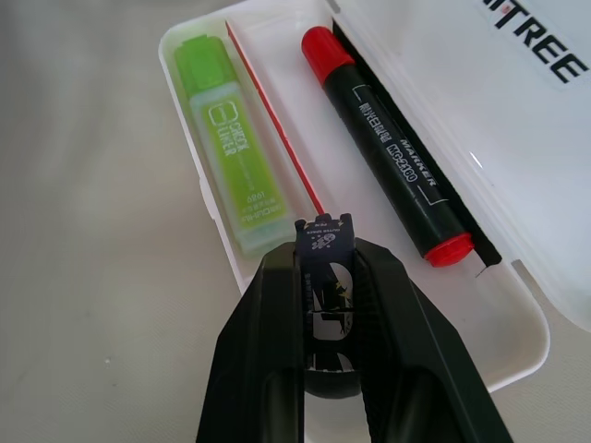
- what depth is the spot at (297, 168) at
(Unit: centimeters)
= 15.0
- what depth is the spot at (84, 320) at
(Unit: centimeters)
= 14.0
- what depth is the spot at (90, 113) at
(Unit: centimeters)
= 18.7
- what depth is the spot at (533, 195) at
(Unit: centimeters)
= 11.2
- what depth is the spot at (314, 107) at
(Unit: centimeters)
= 16.1
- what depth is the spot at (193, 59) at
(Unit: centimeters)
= 16.5
